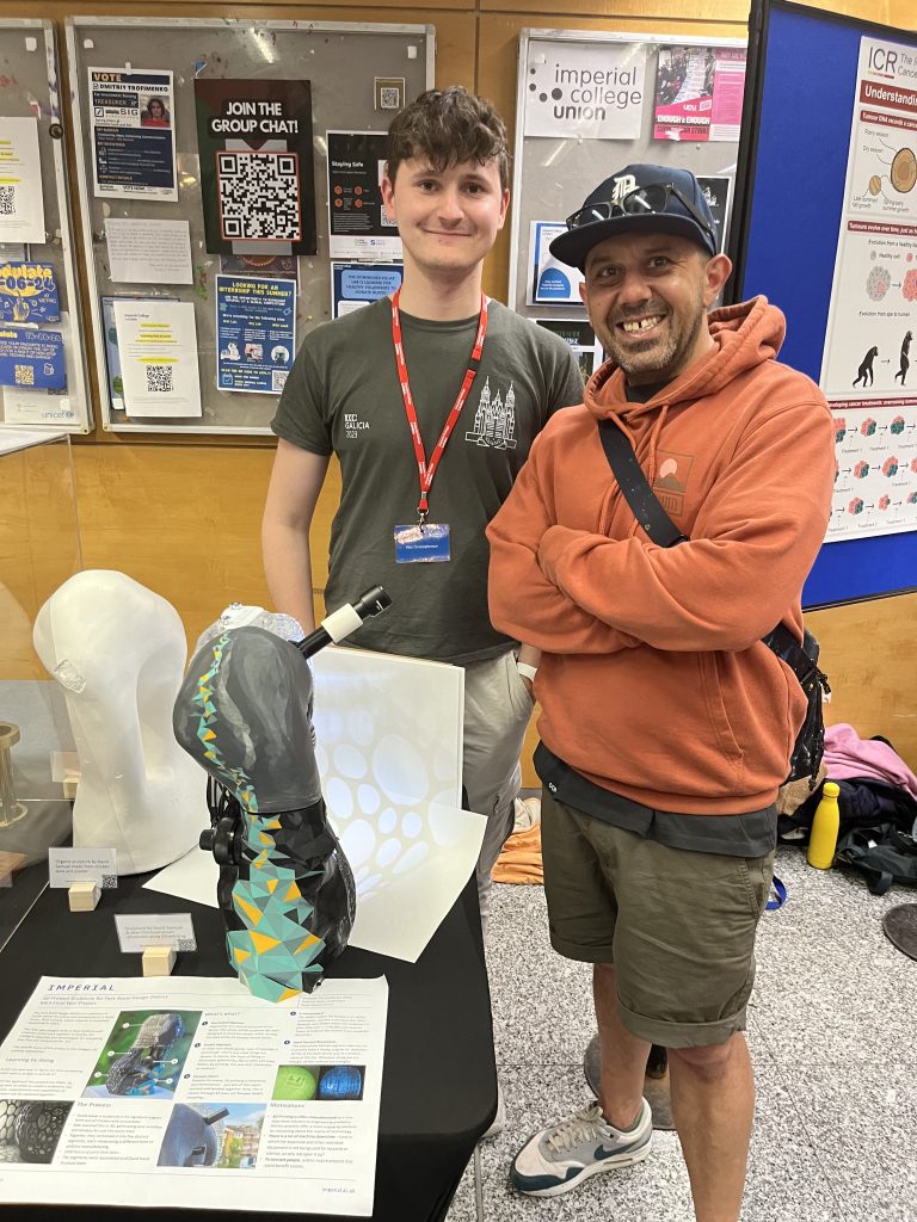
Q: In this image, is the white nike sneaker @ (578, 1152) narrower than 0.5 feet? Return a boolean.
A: true
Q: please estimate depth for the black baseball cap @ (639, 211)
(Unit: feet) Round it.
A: 4 feet
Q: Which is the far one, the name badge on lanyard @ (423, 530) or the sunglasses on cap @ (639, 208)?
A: the name badge on lanyard
